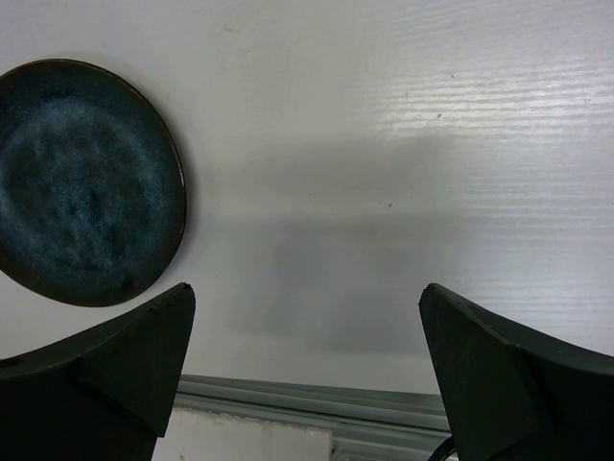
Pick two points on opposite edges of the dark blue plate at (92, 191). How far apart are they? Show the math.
Physical span ≈ 16.3 cm
Edges: (93, 65), (93, 305)
Span in pixels = 305 − 65 = 240 px
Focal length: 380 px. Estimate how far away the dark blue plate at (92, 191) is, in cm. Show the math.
Distance from the camera = focal length × physical span ÷ span in pixels = 380 × 16.3 ÷ 240 = 25.8 cm
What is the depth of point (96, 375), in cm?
7.9
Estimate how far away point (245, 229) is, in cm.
24.4
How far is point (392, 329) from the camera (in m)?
0.234
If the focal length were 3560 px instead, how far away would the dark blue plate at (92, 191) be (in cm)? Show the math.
Distance from the camera = focal length × physical span ÷ span in pixels = 3560 × 16.3 ÷ 240 = 241.8 cm
